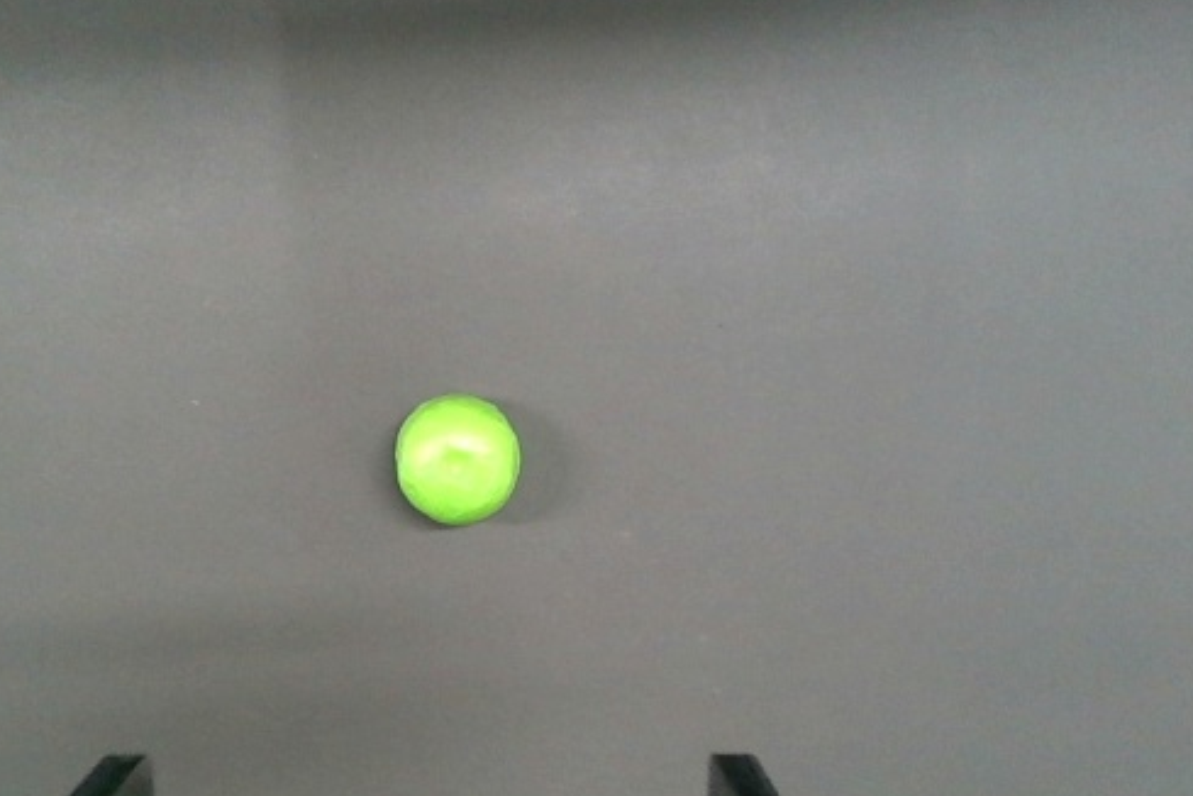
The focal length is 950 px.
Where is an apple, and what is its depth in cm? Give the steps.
Location: (457, 460)
Opposite edges: (457, 394), (457, 526)
Span in the image = 526 - 394 = 132 px
Real span ≈ 7.8 cm
Depth = focal length * real span / span in the image = 950 * 7.8 / 132 = 56.1 cm
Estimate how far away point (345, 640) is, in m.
0.634
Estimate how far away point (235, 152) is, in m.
0.591
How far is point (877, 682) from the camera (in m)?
0.632
